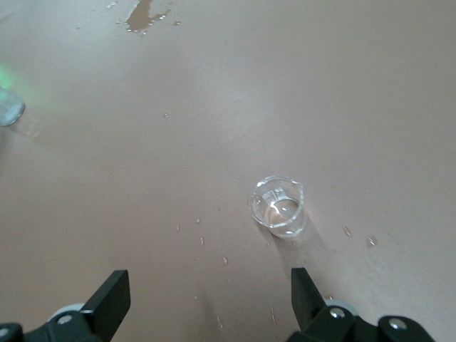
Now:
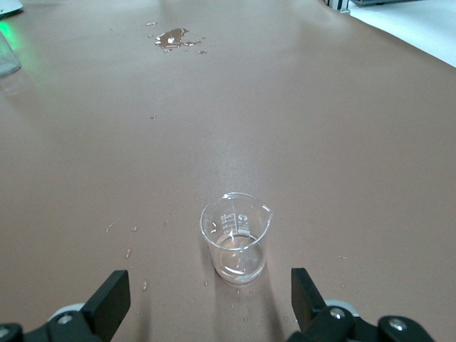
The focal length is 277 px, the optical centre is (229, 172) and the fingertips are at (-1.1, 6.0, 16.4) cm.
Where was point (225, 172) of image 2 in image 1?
[249, 148]
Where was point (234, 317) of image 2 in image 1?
[298, 262]
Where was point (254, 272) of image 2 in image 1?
[301, 227]
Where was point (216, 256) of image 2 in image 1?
[269, 226]
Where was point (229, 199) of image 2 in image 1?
[264, 184]
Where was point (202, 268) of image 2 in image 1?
[261, 234]
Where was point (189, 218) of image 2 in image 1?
[236, 198]
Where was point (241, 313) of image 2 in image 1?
[302, 258]
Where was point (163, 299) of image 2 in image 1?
[242, 266]
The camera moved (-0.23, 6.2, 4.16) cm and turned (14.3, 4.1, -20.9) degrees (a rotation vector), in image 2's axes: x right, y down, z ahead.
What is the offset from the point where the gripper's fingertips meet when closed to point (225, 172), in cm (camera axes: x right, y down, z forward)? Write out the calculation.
Same point in image 1: (249, 148)
Lens distortion: small
Corrected for the turn = (249, 148) rotated by (-14.3, -4.1, 20.9) degrees = (224, 221)
Shift in y = 221 - 172 = 49 px
Pixels from centre = 221 - 172 = 49 px
Depth = (focal length * move down - pixels from centre * move ahead) / shift = (277 * 6.2 - 49 * 4.16) / 49 = (1717.4 - 203.84) / 49 = 1513.56 / 49 = 30.9 cm
Right of the camera = (x - centre x) * depth / focal length = (225 - 229) * 30.9 / 277 = -0.4 cm
Down from the camera = (y - centre y) * depth / focal length = (172 - 172) * 30.9 / 277 = 0.0 cm
Offset = (right, down, depth) - fingertips = (-0.4, 0.0, 30.9) - (-1.1, 6.0, 16.4) = (0.7, -6.0, 14.5) cm
Between the fingers? no
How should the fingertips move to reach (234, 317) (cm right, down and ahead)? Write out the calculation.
Same point in image 1: (298, 262)
Lens distortion: small
Corrected for the turn = (298, 262) rotated by (-14.3, -4.1, 20.9) degrees = (231, 362)
Shift in y = 362 - 317 = 45 px
Pixels from centre = 362 - 172 = 190 px
Depth = (focal length * move down - pixels from centre * move ahead) / shift = (277 * 6.2 - 190 * 4.16) / 45 = (1717.4 - 790.4) / 45 = 927 / 45 = 20.6 cm
Right of the camera ≈ 0.4 cm
Down from the camera ≈ 10.9 cm
Offset = (right, down, depth) - fingertips = (0.4, 10.9, 20.6) - (-1.1, 6.0, 16.4) = (1.5, 4.9, 4.2) cm
Between the fingers? no
